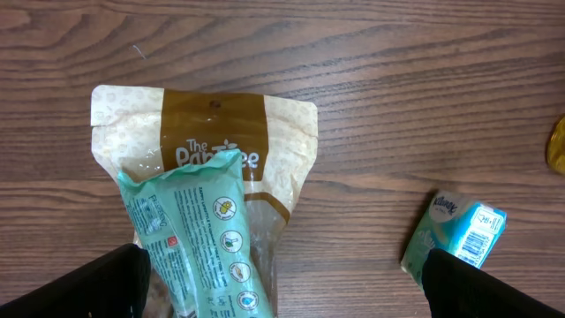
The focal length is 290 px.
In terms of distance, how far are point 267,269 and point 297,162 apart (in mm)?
77

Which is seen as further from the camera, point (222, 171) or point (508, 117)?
point (508, 117)

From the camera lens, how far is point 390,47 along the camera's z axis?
22.7 centimetres

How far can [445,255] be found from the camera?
86mm

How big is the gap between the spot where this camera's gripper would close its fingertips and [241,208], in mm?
67

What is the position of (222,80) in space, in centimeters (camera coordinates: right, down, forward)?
(-4.6, -6.0, 21.9)

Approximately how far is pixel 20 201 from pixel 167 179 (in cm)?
14.5

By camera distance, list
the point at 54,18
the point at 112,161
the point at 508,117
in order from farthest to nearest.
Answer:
the point at 508,117
the point at 54,18
the point at 112,161

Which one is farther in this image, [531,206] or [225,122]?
[531,206]

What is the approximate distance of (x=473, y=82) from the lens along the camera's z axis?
236mm

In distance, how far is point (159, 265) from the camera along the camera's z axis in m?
0.171

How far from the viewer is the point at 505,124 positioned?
242 millimetres

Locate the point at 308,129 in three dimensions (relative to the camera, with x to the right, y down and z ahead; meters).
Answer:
(0.019, -0.023, 0.219)

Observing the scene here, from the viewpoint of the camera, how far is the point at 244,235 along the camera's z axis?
15.9 cm

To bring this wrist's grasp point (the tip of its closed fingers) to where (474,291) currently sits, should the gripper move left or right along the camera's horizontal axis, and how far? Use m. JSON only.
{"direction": "right", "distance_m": 0.049}

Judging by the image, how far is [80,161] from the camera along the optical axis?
215mm

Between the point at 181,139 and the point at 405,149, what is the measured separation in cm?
17.4

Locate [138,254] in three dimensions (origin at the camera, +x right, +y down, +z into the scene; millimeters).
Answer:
(-47, 31, 92)

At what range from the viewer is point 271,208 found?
0.201 metres

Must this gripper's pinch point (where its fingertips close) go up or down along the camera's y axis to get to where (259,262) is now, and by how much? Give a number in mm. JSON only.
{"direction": "down", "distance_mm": 35}

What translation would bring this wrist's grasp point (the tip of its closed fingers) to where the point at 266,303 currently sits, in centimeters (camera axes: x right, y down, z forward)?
(-0.9, 5.2, 7.5)

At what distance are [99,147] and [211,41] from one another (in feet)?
0.355

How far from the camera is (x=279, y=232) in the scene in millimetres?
209

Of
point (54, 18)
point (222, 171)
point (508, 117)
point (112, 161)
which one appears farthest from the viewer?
point (508, 117)

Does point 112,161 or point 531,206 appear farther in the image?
point 531,206

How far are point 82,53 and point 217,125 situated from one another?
12.0cm

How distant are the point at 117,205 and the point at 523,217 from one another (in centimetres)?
34.3
